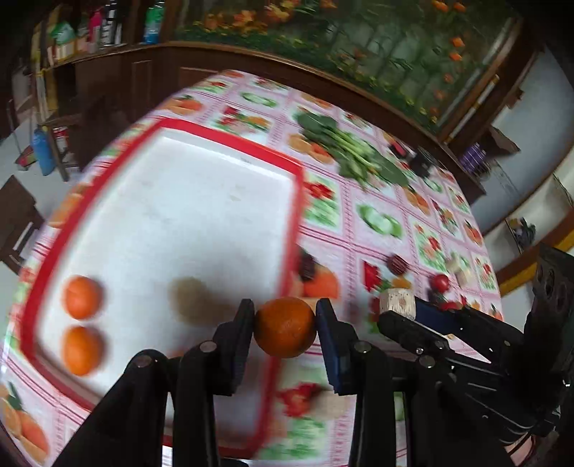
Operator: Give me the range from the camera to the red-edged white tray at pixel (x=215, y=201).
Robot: approx. 0.216 m
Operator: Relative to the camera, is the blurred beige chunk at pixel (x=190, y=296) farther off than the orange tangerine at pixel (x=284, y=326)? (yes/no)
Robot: yes
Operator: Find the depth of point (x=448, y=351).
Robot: approx. 0.095 m
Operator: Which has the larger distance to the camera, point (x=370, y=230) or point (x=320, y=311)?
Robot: point (x=370, y=230)
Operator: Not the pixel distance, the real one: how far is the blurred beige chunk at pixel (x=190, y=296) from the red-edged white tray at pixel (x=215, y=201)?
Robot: approx. 0.102 m
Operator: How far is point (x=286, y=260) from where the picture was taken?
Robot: approx. 0.194 m
